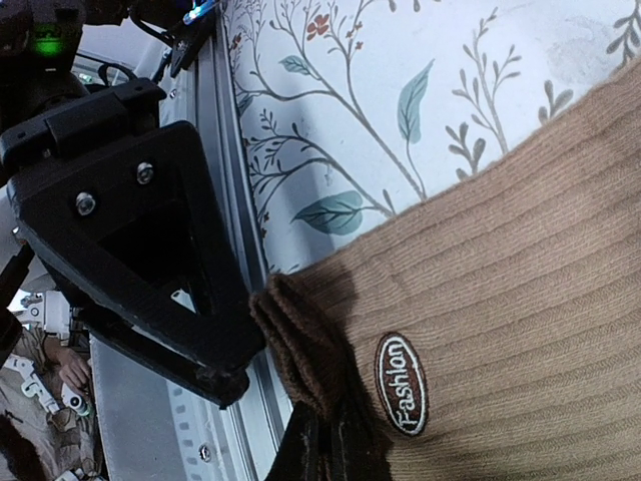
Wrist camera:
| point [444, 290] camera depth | 3.1 inches |
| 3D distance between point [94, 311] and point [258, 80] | 5.4 inches |
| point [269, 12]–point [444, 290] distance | 7.4 inches |
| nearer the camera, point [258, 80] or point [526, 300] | point [526, 300] |
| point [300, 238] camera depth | 4.9 inches |
